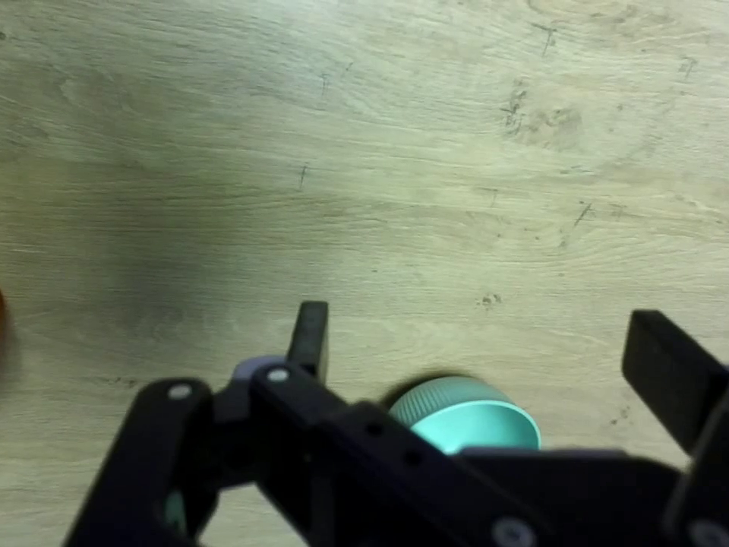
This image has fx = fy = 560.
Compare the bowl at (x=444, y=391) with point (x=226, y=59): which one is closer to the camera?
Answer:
point (x=226, y=59)
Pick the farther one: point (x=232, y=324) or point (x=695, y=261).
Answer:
point (x=695, y=261)
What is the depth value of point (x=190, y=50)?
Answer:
34.6 centimetres
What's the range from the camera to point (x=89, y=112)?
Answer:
34.7 centimetres
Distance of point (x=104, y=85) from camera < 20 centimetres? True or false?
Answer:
false
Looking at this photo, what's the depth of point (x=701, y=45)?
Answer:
43.1 centimetres
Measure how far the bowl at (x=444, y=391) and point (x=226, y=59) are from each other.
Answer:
31.8 centimetres
